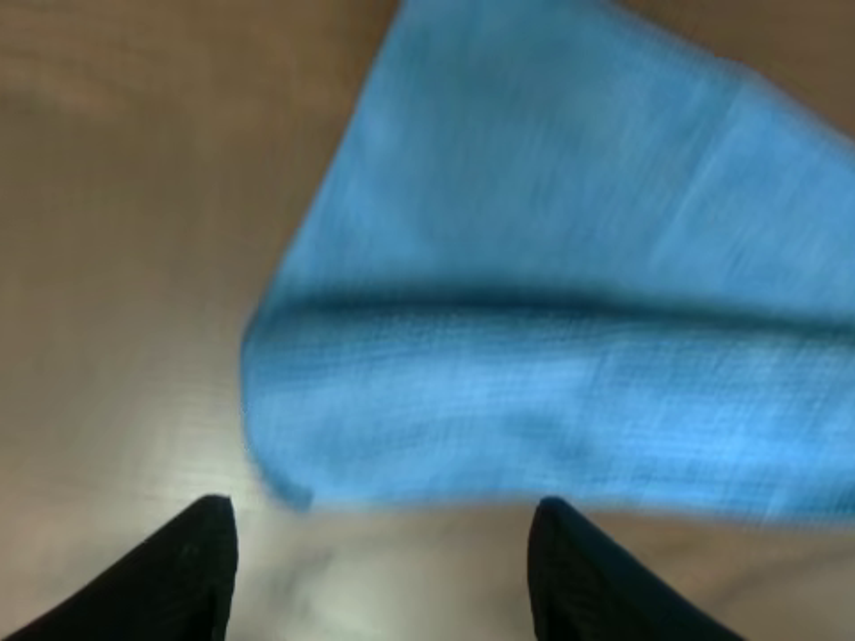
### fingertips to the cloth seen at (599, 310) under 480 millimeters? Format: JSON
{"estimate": true}

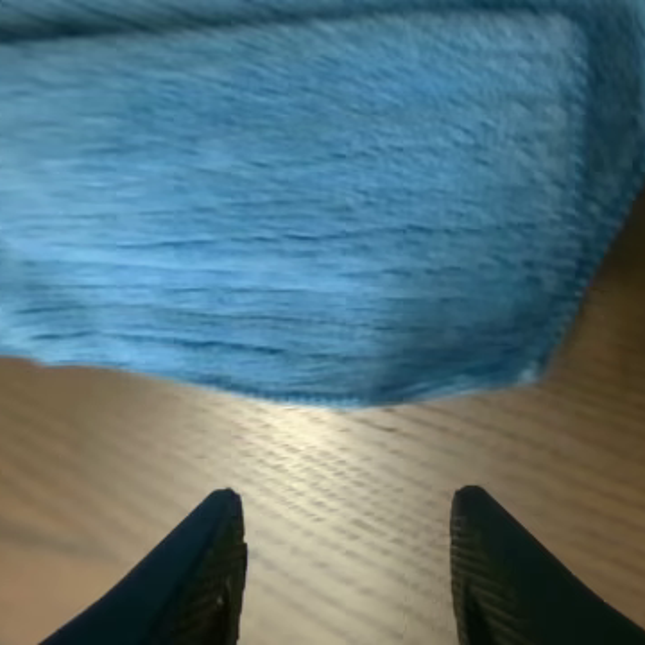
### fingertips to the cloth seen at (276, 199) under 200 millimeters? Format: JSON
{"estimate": true}

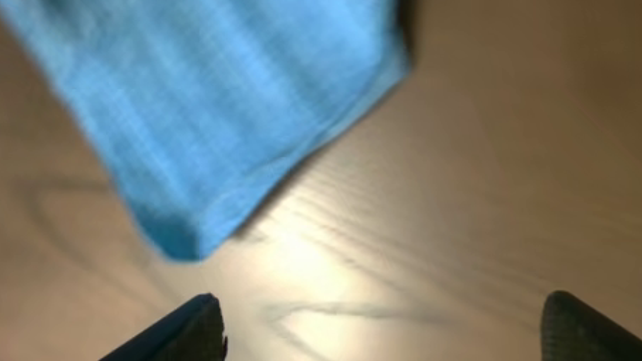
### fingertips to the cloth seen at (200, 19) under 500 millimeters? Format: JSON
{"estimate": true}

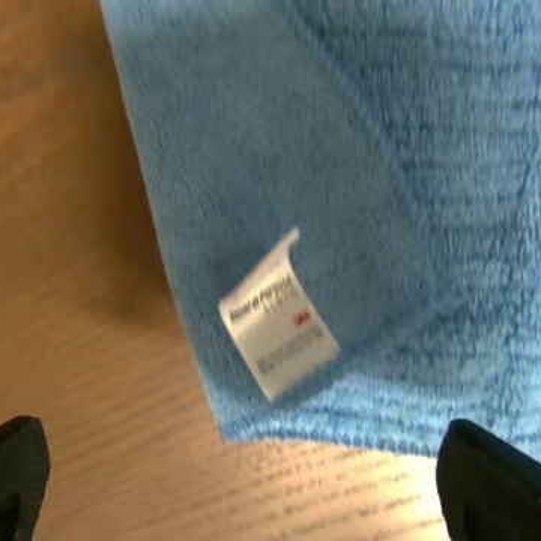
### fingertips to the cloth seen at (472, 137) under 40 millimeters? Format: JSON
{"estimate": false}

